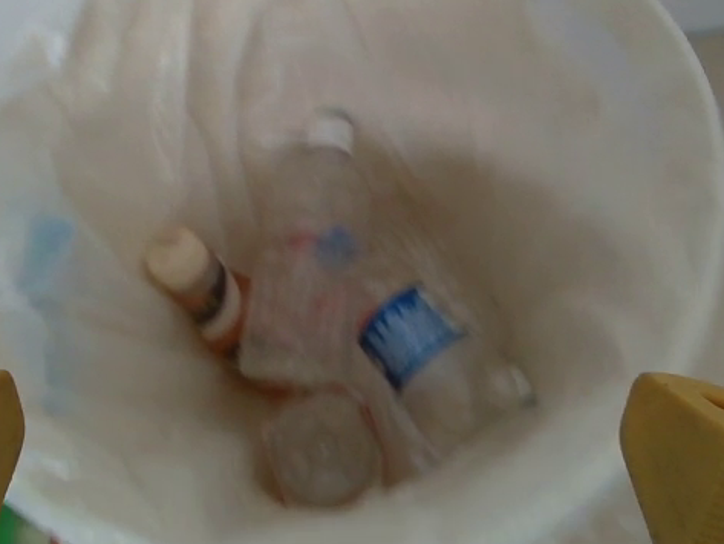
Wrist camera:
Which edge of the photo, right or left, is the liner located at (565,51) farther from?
left

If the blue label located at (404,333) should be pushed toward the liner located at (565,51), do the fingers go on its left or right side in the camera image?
left

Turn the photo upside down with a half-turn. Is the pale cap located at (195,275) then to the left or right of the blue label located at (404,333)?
right

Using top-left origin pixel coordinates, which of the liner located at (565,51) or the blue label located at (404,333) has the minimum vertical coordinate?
the liner

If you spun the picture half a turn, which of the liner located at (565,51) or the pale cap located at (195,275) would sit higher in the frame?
the pale cap

